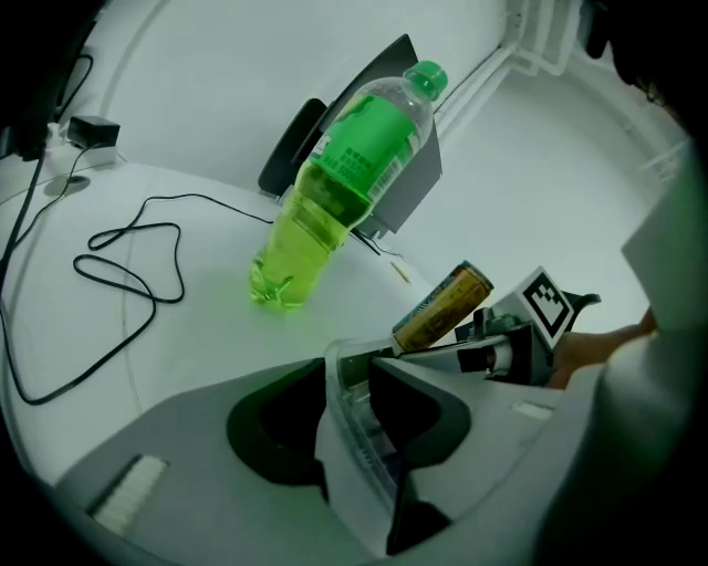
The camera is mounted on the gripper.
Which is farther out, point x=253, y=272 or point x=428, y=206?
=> point x=428, y=206
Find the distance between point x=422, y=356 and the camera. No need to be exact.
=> 140 mm
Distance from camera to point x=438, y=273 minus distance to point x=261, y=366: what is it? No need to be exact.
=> 936 mm
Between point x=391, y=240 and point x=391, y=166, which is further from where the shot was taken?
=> point x=391, y=240
